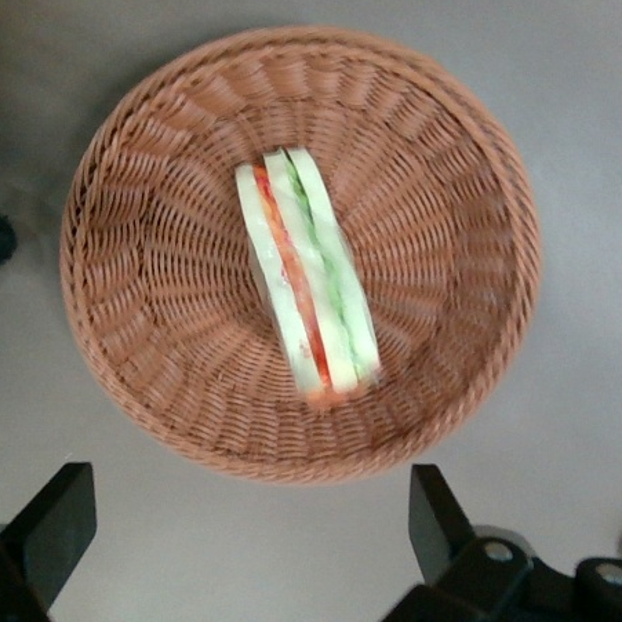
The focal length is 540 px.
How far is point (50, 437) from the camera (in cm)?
42.6
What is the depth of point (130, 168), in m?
0.320
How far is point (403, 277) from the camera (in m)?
0.366
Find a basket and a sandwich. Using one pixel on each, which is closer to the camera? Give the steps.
Basket: at (142, 320), depth ≈ 37.0 cm
Sandwich: at (306, 294), depth ≈ 28.2 cm
Compare the depths: 28.2 < 37.0
Closer to the camera: sandwich
